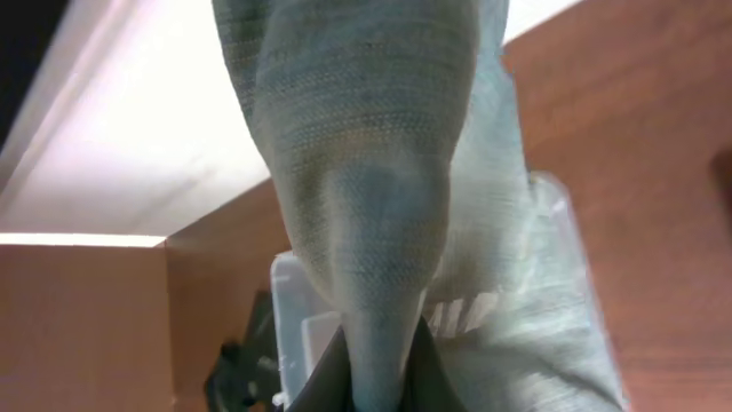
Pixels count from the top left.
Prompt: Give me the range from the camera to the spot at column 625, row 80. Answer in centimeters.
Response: The spot at column 625, row 80 sits about 40.3cm away.

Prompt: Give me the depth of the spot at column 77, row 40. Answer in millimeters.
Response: Around 382mm.

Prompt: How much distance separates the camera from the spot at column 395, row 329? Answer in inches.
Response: Roughly 2.6in from the viewpoint.

